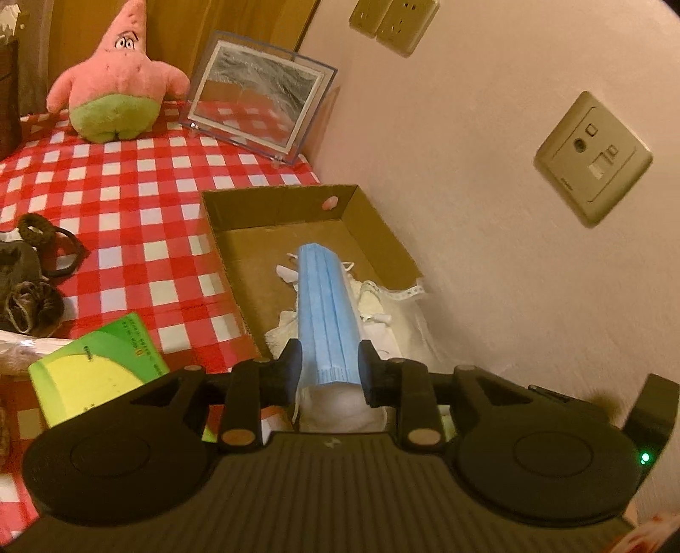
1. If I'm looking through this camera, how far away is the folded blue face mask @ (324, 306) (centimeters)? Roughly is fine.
25
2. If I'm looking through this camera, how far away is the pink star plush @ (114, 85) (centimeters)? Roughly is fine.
31
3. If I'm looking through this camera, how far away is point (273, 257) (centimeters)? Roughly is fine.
37
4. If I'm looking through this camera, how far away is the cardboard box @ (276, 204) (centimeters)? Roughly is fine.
37
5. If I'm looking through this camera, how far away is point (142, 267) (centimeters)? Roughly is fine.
29
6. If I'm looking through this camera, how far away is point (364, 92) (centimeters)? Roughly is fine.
41
